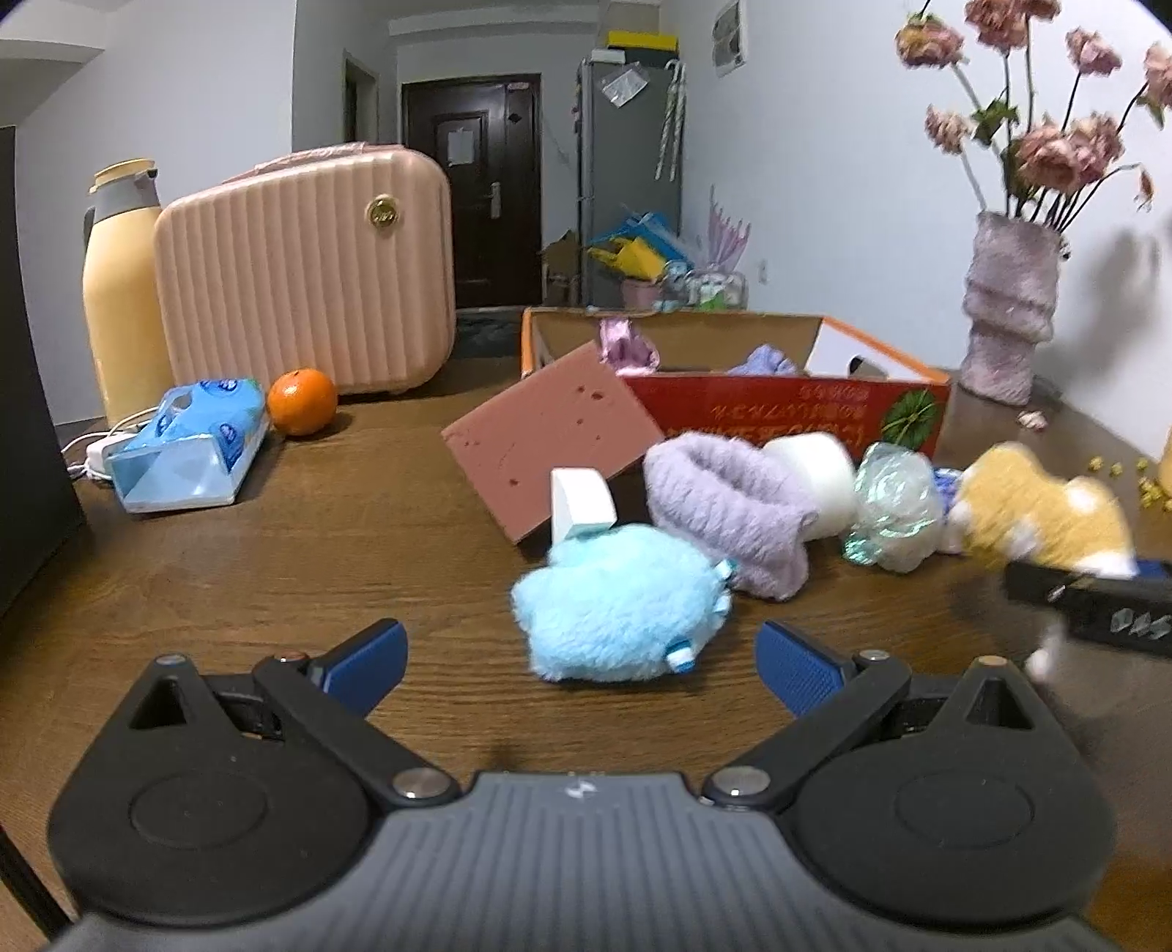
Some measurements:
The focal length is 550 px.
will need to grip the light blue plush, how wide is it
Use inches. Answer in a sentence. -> I'd estimate 3.6 inches.
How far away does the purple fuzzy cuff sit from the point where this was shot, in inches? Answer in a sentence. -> I'd estimate 9.6 inches.
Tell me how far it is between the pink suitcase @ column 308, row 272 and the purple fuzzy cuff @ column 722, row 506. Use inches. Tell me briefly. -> Just about 16.4 inches.
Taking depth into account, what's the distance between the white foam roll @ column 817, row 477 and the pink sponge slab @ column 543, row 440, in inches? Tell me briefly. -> About 5.7 inches apart.
